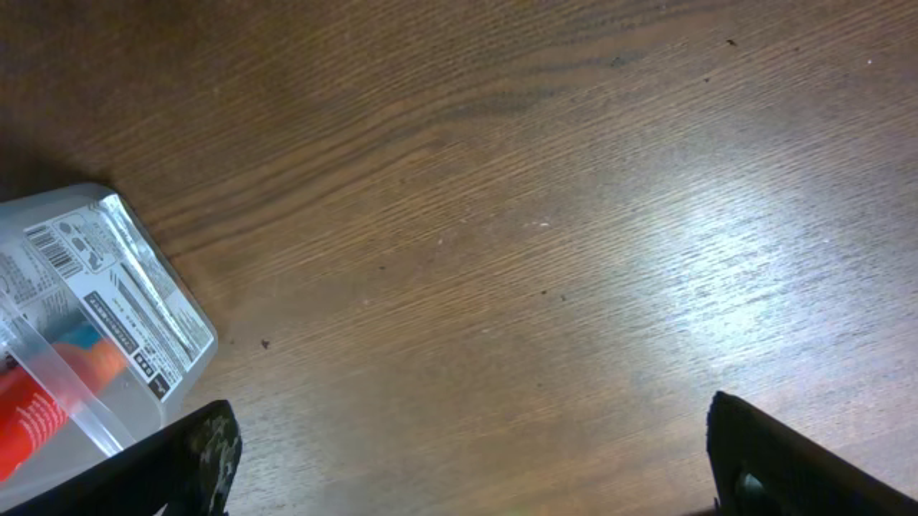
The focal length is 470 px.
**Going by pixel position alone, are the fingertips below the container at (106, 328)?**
Yes.

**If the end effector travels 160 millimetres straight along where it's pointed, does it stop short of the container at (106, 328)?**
no

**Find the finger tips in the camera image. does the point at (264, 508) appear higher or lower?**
In the camera image, the point at (264, 508) appears lower than the finger tips.

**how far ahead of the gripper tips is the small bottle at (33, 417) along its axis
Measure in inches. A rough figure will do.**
Close to 2 inches.

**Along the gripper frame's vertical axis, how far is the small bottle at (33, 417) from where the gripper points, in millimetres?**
You'd move 50 millimetres down.

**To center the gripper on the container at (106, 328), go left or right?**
My answer: left.

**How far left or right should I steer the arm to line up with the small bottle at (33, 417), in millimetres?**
From here, 151 millimetres to the left.

